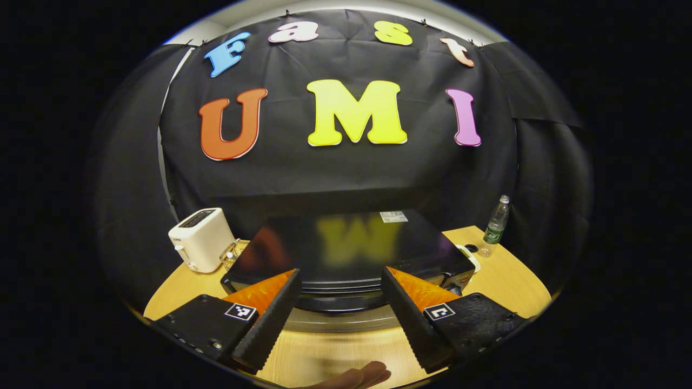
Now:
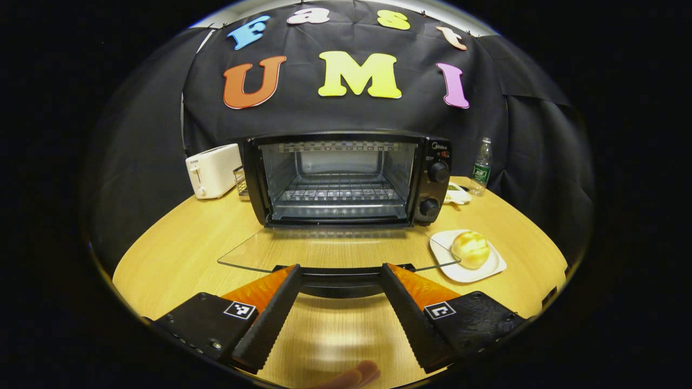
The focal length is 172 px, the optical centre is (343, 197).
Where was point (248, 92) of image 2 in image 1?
[227, 139]
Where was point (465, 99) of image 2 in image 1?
[477, 134]
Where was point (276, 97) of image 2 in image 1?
[259, 147]
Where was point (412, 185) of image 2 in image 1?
hidden
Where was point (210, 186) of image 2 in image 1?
[199, 263]
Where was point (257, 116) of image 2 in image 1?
[240, 172]
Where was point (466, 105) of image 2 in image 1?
[478, 141]
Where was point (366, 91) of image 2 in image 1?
[366, 136]
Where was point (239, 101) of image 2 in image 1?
[218, 150]
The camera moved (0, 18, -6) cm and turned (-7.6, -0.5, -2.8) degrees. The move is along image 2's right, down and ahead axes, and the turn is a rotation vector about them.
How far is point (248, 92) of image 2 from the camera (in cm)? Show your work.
Match in image 1: (227, 139)
Lens distortion: too large to triangulate
Depth ≈ 49.7 cm
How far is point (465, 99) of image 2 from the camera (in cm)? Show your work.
Match in image 1: (477, 134)
Lens distortion: too large to triangulate
Depth ≈ 50.5 cm
